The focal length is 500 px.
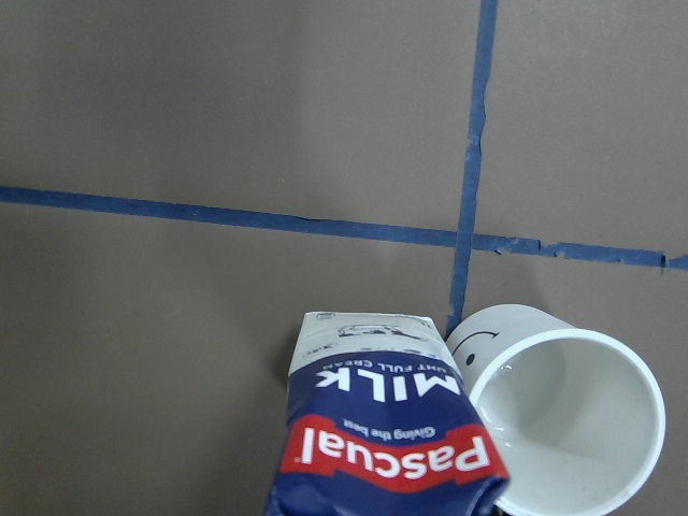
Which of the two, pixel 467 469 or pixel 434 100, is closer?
pixel 467 469

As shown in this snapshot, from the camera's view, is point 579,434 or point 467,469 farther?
point 579,434

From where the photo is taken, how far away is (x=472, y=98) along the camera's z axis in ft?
0.99

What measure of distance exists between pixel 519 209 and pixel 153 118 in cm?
23.0

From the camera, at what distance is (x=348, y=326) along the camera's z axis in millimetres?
248

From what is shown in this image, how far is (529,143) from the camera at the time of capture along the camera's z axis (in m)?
0.30

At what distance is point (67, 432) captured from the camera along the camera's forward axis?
1.049ft

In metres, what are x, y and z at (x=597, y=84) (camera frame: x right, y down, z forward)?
(0.153, -0.107, 0.303)

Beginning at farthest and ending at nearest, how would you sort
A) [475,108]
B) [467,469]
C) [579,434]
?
[475,108]
[579,434]
[467,469]

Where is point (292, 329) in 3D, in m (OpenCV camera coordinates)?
(-0.032, 0.043, 0.315)

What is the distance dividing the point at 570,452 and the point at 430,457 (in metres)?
0.15

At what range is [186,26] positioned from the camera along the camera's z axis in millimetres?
296

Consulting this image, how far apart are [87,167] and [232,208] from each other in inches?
3.57

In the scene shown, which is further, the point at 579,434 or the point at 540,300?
the point at 540,300

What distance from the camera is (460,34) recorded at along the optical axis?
11.75 inches

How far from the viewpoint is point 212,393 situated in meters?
0.32

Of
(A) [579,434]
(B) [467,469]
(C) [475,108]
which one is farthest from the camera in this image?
(C) [475,108]

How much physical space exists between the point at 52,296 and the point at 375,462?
248 millimetres

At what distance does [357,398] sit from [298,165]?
0.544 ft

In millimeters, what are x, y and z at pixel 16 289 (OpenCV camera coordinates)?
(-204, 18, 310)

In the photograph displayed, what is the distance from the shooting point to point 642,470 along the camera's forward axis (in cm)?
23.6

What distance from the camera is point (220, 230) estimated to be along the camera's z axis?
0.31 m

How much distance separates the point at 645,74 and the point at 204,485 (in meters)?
0.38
